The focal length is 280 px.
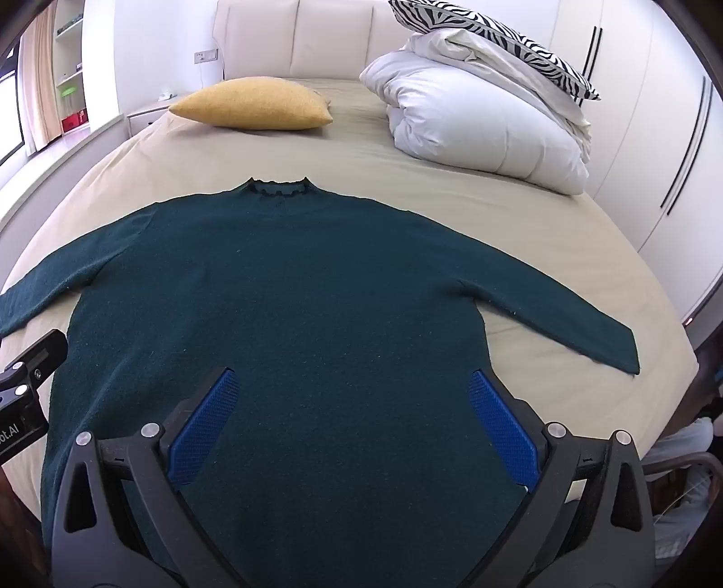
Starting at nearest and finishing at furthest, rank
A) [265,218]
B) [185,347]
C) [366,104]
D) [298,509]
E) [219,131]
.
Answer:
[298,509] < [185,347] < [265,218] < [219,131] < [366,104]

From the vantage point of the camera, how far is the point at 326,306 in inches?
9.98

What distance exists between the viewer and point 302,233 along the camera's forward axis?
31.8 cm

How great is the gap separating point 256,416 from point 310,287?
0.427 feet

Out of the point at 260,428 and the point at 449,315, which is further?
the point at 449,315

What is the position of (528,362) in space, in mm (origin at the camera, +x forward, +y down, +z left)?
(243, 74, -181)

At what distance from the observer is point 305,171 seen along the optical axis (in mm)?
427

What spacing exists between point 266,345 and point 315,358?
1.65 inches

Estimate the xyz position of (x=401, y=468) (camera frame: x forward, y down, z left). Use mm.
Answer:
(168, 125, -34)

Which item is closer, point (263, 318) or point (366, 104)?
point (263, 318)

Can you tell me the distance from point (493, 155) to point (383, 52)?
1.258 metres

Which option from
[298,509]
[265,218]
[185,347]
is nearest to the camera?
[298,509]

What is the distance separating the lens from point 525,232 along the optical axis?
416 millimetres

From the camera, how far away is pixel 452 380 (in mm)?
220

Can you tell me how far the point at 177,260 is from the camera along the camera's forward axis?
0.259 m

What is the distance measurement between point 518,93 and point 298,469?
77.1 cm

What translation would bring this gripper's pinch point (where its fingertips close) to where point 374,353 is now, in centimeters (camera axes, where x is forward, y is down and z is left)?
(9.9, 1.5, -1.6)

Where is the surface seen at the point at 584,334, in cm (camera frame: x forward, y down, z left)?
(27.4, 5.7, -30.4)

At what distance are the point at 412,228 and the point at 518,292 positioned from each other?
158mm

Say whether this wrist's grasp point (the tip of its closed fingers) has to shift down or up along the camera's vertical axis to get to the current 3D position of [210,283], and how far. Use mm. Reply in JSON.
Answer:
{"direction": "up", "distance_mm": 44}

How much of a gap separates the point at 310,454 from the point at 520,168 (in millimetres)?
705

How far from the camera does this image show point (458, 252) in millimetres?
333

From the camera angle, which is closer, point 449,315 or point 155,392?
point 155,392

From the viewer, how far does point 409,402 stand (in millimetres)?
203

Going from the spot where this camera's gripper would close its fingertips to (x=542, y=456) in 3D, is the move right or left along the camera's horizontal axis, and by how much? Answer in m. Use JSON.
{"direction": "right", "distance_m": 0.052}

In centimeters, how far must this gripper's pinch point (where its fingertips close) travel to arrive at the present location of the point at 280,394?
9.5

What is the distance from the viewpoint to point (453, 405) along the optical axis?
0.204 m
